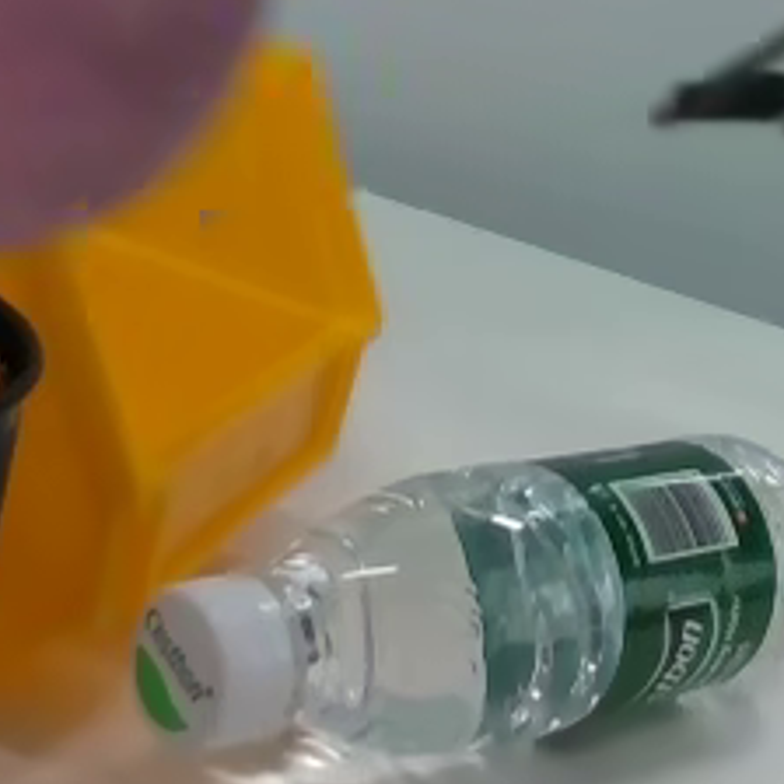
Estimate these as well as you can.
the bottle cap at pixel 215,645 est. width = 3.0 centimeters
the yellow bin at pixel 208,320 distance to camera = 53.2 centimeters
